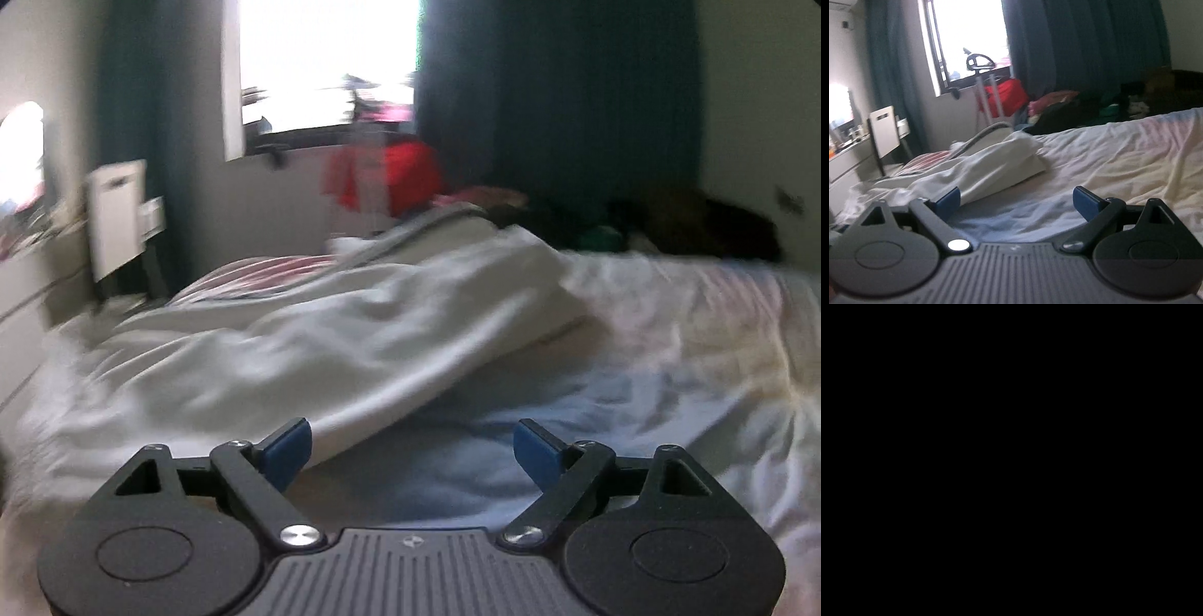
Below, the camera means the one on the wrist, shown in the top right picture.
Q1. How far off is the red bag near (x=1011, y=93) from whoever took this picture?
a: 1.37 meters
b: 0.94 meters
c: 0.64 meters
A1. a

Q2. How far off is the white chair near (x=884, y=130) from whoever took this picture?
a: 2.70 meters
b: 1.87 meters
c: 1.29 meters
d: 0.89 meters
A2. c

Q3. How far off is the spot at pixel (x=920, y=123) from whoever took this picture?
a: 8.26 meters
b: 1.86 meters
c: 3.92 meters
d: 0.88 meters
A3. b

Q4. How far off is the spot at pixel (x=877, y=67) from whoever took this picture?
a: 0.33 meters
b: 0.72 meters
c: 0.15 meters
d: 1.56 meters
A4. d

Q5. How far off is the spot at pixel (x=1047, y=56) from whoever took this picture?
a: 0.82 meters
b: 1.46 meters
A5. b

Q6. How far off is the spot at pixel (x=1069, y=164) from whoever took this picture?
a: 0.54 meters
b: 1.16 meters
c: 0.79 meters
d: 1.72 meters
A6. a

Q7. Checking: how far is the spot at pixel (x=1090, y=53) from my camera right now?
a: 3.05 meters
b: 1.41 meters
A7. b

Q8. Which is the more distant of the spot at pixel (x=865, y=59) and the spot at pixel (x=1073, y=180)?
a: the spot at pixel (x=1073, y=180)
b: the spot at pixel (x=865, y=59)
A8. b

